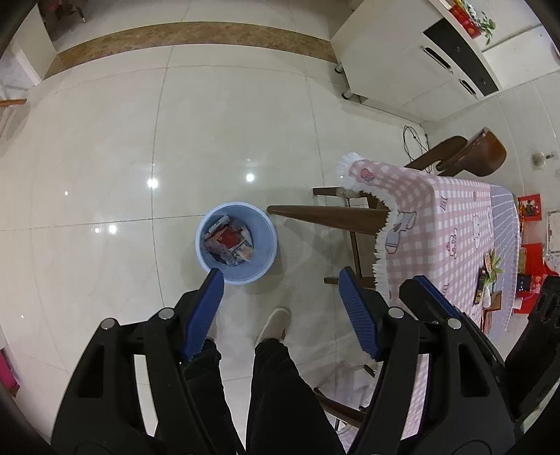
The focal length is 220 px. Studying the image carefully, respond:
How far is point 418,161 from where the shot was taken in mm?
488

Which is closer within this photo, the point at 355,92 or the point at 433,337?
the point at 433,337

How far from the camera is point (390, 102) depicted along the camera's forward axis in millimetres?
1146

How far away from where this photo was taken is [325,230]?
3.257 feet

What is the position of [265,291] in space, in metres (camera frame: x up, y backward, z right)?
(-0.316, -0.871, -0.067)

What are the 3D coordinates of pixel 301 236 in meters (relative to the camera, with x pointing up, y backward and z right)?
(-0.090, -0.948, 0.087)

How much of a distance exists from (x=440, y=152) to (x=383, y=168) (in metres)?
0.24

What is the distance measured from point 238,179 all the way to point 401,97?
44.20 inches

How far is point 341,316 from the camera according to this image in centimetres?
98.9

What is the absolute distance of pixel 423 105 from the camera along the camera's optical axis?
1104 mm

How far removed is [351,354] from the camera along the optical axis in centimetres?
99.7

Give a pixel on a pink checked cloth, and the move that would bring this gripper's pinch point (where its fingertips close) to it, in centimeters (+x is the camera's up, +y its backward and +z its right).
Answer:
[451, 224], offset (2.1, -14.6, 28.1)

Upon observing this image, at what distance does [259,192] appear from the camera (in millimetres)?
903

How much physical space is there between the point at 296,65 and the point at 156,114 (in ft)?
2.68

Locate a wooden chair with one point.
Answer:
(469, 153)

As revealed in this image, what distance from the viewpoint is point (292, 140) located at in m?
0.98

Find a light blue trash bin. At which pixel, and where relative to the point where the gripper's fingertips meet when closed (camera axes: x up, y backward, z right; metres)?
(260, 257), offset (-0.104, -0.581, -0.068)

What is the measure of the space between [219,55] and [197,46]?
0.15m

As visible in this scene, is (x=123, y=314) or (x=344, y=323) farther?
(x=344, y=323)

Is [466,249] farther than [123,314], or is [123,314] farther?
[123,314]
